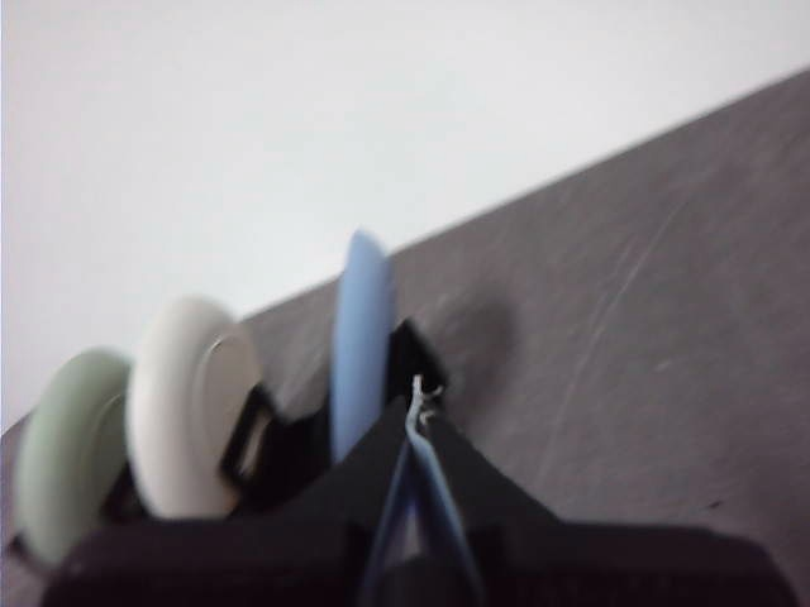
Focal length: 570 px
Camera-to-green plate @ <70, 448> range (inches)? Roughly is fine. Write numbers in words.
Eighteen inches.
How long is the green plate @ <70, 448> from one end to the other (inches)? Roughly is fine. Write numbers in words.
Seven inches.
